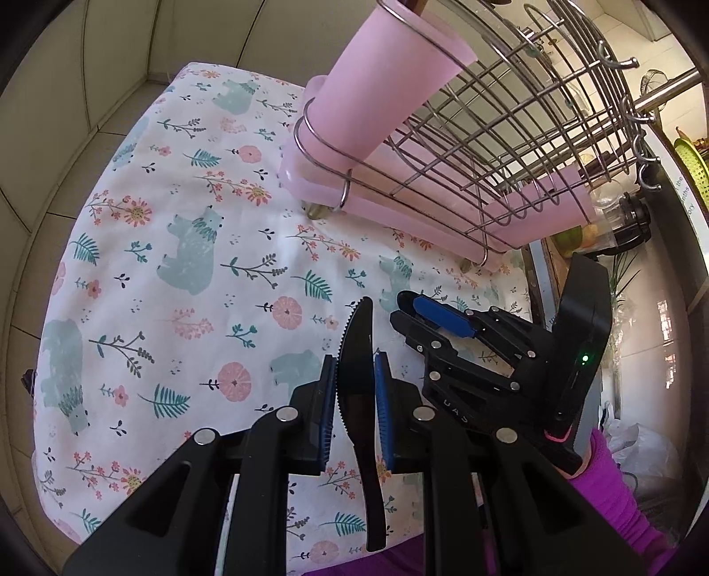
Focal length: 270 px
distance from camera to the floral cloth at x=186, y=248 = 15.1cm
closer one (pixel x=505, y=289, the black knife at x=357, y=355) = the black knife at x=357, y=355
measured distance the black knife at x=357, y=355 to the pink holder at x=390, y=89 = 13.6cm
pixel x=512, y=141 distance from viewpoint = 87.9cm
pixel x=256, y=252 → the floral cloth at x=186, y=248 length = 4.9cm
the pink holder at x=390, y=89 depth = 11.4cm
